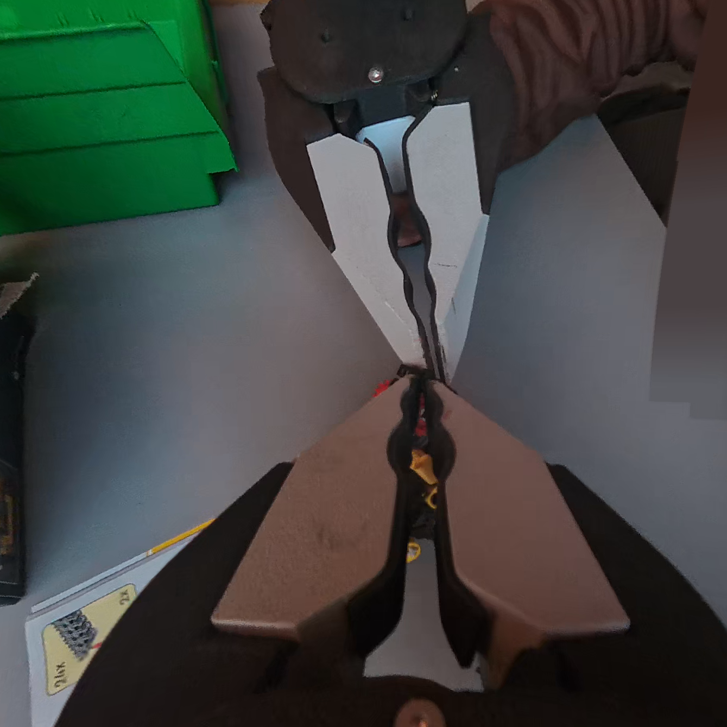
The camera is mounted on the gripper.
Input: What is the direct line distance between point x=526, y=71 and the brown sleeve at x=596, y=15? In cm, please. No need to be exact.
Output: roughly 6 cm
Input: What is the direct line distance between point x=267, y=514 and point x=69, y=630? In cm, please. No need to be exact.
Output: roughly 17 cm
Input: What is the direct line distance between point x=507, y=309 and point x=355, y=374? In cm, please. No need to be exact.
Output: roughly 10 cm
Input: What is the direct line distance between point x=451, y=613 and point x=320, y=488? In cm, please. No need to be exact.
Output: roughly 3 cm
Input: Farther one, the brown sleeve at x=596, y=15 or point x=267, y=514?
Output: the brown sleeve at x=596, y=15
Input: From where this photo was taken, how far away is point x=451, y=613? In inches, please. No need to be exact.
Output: roughly 3 in
